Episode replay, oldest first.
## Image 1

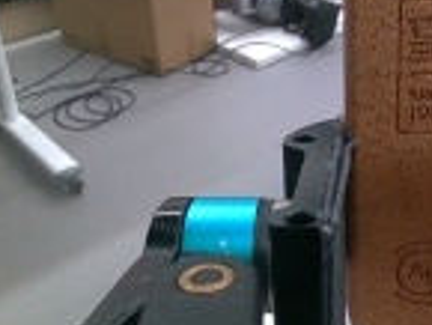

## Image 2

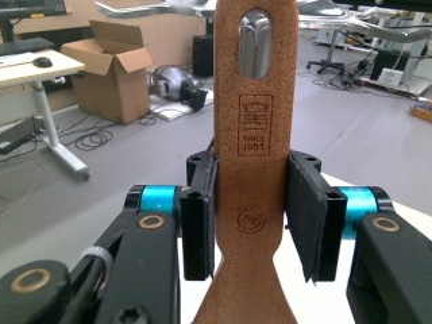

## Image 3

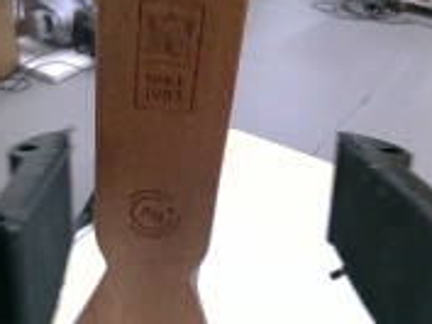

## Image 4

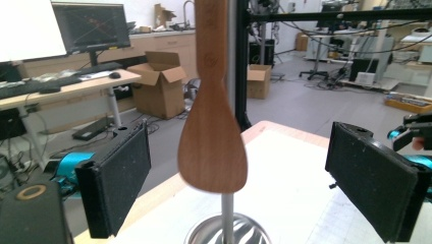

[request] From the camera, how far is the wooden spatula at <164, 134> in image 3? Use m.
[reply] About 0.08 metres from the camera.
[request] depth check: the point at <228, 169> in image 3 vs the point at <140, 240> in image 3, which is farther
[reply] That would be the point at <228, 169> in image 3.
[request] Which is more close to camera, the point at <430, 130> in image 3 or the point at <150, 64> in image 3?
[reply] The point at <150, 64> in image 3 is closest.
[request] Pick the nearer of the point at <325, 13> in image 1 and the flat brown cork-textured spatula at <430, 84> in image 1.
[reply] It's the flat brown cork-textured spatula at <430, 84> in image 1.
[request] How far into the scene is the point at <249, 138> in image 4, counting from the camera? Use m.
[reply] Depth: 0.71 metres.
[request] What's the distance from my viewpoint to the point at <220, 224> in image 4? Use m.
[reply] About 0.40 metres.
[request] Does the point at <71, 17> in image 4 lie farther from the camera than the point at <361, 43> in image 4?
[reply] no
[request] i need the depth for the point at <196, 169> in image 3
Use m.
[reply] Roughly 0.09 metres.
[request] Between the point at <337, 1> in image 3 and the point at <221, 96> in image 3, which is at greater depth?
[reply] The more distant is the point at <337, 1> in image 3.
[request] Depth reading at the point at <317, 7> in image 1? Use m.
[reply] The camera is 2.44 metres from the point at <317, 7> in image 1.
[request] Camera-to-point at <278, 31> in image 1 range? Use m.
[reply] 2.62 metres from the camera.
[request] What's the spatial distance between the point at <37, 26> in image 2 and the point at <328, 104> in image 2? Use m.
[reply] I get 2.53 metres.
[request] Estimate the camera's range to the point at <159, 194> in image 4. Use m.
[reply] The depth is 0.49 metres.
